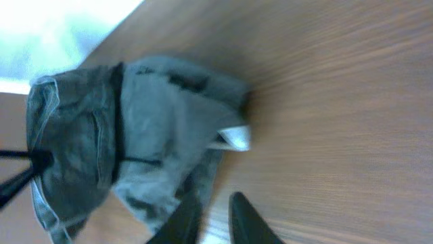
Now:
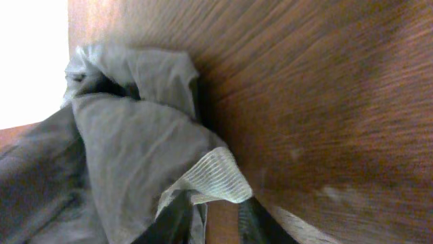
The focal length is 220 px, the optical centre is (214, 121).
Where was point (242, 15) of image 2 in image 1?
[278, 70]
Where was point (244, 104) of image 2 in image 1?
[270, 101]
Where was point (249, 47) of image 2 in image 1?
[278, 81]
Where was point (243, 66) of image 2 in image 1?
[273, 87]
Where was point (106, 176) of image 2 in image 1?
[187, 122]
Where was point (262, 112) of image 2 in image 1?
[277, 105]
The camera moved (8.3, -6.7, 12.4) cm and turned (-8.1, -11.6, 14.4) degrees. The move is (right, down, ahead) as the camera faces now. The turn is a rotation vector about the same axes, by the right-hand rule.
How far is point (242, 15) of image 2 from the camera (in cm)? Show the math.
Match in image 1: (278, 70)
Lens distortion: small
With the camera's turn undone = (278, 70) rotated by (8.1, 11.6, -14.4) degrees = (313, 8)
Disparity in x = 313 - 242 = 71 px
Pixels from centre = 313 - 214 = 99 px
Depth = (focal length * move right - pixels from centre * move ahead) / disparity = (220 * 8.3 - 99 * 12.4) / 71 = (1826 - 1227.6) / 71 = 598.4 / 71 = 8.4 cm
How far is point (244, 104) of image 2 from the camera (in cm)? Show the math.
Match in image 1: (270, 101)
Lens distortion: small
With the camera's turn undone = (270, 101) rotated by (8.1, 11.6, -14.4) degrees = (311, 46)
Disparity in x = 311 - 244 = 67 px
Pixels from centre = 311 - 214 = 97 px
Depth = (focal length * move right - pixels from centre * move ahead) / disparity = (220 * 8.3 - 97 * 12.4) / 67 = (1826 - 1202.8) / 67 = 623.2 / 67 = 9.3 cm
